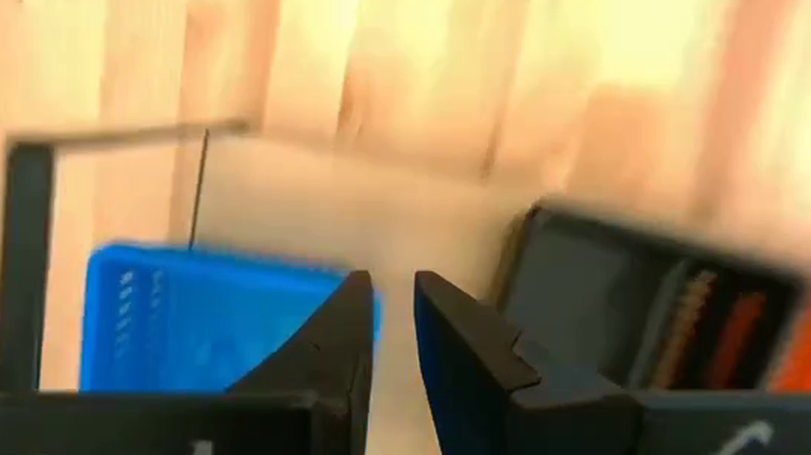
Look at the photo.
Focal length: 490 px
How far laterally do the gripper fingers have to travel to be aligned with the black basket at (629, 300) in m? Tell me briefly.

It comes to 0.131 m right.

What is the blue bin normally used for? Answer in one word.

Storage

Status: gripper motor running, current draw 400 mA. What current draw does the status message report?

400 mA

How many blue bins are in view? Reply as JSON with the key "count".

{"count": 1}

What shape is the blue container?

It is rectangular with rounded corners.

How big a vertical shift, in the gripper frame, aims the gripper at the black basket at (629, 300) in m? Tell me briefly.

0.078 m down.

